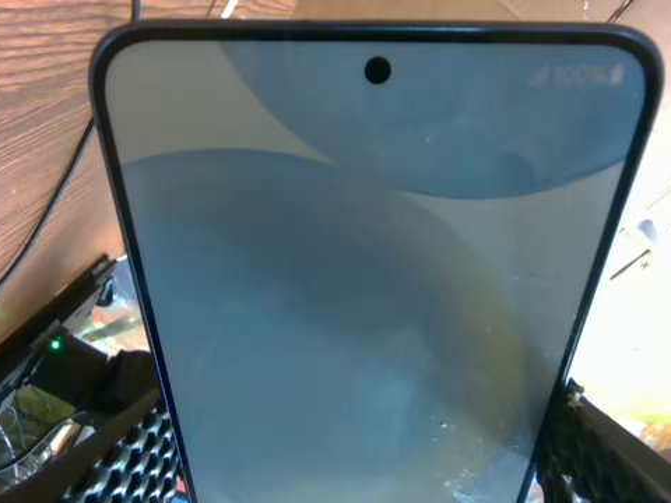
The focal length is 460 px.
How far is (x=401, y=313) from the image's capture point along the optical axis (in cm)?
7.9

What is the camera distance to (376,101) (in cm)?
6.3

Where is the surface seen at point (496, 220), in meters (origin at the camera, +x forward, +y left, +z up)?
(0.070, -0.025, 0.005)

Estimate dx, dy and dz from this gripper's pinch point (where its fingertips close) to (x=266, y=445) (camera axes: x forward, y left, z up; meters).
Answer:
(0.000, 0.015, -0.007)

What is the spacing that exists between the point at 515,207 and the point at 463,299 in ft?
0.059

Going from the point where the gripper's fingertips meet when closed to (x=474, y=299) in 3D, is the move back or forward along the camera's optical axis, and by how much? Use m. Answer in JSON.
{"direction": "back", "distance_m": 0.018}

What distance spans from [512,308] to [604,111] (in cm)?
3.4

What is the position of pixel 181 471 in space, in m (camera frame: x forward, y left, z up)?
(0.100, 0.034, -0.049)

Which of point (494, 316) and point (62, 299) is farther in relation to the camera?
point (62, 299)

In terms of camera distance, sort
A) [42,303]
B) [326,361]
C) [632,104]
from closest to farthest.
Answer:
[632,104]
[326,361]
[42,303]

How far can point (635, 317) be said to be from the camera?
992mm

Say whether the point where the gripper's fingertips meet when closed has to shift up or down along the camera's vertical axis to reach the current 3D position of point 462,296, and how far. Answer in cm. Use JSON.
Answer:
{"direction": "up", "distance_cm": 2.6}

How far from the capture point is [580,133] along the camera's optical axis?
0.209 feet

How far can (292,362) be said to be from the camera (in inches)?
3.35

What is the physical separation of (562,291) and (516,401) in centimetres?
2.5

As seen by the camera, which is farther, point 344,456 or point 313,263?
point 344,456

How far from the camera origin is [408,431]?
92mm

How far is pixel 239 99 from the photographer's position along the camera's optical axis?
0.064m

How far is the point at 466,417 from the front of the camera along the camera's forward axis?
0.293ft

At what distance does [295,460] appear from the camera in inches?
3.83

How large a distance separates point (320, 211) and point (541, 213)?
0.034 m

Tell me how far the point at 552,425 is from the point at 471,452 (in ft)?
0.056

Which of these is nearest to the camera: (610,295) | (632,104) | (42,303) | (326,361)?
(632,104)

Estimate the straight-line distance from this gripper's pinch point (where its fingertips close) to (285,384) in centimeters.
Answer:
1.5

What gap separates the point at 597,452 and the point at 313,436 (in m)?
0.052

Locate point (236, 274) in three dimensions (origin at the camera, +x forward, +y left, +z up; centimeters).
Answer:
(7.7, 1.7, -0.4)

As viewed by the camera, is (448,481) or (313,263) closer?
(313,263)
